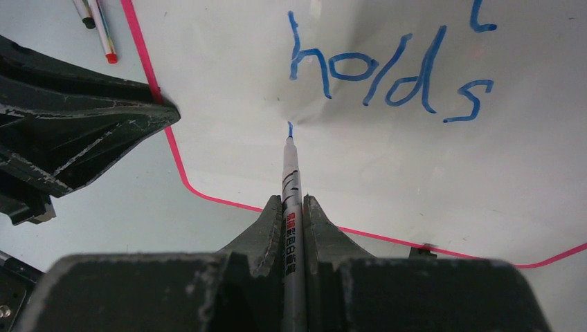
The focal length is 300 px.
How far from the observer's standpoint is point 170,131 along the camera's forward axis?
0.740 ft

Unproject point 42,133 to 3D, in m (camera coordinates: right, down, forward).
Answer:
(-0.133, -0.018, 0.155)

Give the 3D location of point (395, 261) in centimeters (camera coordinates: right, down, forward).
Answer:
(1.1, 1.1, 3.4)

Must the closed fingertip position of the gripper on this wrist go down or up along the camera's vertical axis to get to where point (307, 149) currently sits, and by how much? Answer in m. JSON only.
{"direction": "up", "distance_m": 0.030}

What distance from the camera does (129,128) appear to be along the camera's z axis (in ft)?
0.617

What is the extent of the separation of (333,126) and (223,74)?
75mm

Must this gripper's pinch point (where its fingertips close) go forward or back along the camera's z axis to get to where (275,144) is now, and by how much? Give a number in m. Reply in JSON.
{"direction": "forward", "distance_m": 0.066}

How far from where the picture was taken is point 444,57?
0.142m

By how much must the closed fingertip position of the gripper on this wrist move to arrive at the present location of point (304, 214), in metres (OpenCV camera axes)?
(0.004, 0.001, -0.037)

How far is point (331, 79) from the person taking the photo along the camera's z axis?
0.537ft

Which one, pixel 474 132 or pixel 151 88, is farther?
pixel 151 88

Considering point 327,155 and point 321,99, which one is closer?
point 321,99

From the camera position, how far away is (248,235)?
92 mm

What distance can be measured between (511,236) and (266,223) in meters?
0.246

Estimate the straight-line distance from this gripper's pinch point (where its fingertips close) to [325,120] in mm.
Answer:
63

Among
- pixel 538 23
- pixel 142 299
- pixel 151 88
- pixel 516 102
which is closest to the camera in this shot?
pixel 142 299

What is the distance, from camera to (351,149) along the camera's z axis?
8.04 inches

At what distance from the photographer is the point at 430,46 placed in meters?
0.139

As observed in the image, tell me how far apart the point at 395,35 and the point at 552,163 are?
0.132 m

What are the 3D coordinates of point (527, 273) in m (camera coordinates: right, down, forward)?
(0.245, 0.112, 0.311)

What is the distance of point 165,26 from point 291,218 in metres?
0.126

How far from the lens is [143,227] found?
1.080 feet

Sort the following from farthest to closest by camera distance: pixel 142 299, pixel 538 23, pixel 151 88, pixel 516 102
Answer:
pixel 151 88 → pixel 516 102 → pixel 538 23 → pixel 142 299

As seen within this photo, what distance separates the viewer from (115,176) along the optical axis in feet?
1.071

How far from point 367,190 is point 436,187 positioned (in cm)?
5.1

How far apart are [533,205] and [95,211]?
1.358ft

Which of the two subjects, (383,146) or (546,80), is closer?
(546,80)
